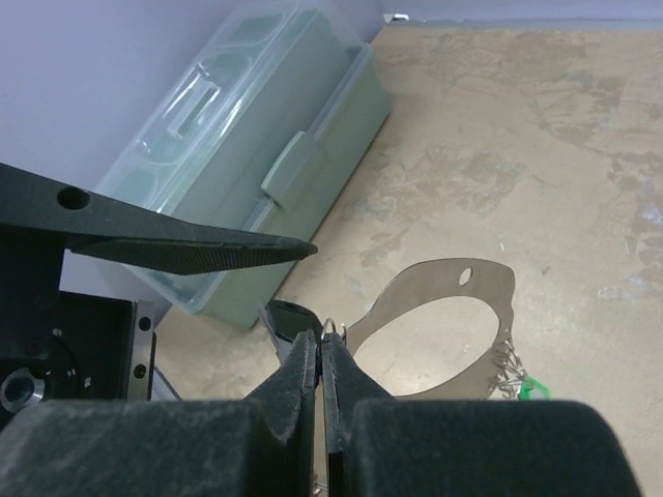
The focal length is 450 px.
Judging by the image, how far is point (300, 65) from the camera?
0.55 meters

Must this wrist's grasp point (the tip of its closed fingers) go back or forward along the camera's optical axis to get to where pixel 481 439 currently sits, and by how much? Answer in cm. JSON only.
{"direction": "back", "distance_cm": 11.6}

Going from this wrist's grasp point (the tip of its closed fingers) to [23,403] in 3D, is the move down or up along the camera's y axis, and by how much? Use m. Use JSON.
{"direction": "down", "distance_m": 0.026}

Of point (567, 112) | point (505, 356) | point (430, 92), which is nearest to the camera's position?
point (505, 356)

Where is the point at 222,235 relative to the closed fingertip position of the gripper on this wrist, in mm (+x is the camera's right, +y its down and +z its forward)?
(-33, -32, 2)

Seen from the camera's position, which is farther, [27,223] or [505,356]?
[505,356]

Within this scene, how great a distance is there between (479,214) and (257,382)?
340mm

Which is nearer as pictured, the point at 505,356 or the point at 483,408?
the point at 483,408

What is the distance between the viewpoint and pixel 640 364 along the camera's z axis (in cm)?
37.6

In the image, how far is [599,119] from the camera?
1.678 ft

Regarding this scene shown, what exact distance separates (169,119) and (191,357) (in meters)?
0.33

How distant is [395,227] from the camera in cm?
58.0

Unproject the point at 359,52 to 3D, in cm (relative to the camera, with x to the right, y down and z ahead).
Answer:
(3.8, -26.2, 60.4)

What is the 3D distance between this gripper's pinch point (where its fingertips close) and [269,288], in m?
0.47

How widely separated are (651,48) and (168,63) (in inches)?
24.18

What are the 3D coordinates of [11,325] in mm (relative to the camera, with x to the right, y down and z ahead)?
(-103, 25, 142)

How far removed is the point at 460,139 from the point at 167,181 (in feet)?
1.23

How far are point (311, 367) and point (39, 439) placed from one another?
3.14 inches

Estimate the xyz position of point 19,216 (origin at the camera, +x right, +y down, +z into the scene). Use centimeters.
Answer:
(-9.4, -1.0, 13.3)

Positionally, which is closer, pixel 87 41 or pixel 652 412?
pixel 652 412

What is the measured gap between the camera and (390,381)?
480mm

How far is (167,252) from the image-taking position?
15.0 centimetres

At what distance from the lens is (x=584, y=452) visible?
0.03 metres

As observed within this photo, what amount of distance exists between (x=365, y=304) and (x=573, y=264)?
0.23 m

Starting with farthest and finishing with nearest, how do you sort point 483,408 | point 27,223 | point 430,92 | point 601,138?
point 430,92 → point 601,138 → point 27,223 → point 483,408

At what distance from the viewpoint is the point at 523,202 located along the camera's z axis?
50.7cm

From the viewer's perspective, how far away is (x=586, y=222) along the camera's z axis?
0.46 meters
